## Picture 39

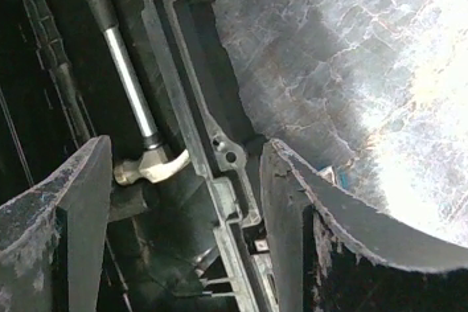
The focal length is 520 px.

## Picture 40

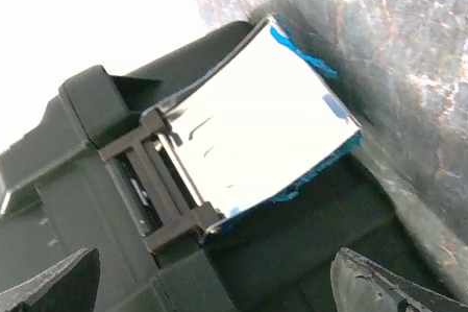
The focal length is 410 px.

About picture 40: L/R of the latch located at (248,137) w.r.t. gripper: Right.
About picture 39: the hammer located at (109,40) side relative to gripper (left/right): Left.
